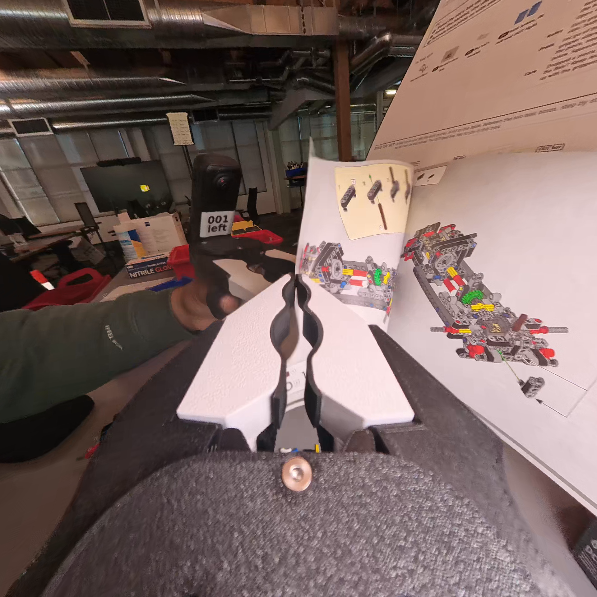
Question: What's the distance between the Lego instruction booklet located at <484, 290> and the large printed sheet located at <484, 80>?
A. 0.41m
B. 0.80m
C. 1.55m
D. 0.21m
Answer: D

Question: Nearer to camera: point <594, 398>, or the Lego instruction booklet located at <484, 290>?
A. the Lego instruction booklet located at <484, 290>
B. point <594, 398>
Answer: B

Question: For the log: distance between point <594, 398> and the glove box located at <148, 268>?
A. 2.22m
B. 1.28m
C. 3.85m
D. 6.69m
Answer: B

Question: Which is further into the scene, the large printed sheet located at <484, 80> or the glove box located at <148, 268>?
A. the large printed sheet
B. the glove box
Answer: B

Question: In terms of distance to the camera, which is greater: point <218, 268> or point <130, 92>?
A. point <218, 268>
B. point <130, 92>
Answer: B

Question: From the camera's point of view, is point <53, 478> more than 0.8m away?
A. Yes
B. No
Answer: B

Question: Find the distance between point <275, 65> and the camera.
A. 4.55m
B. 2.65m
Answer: A

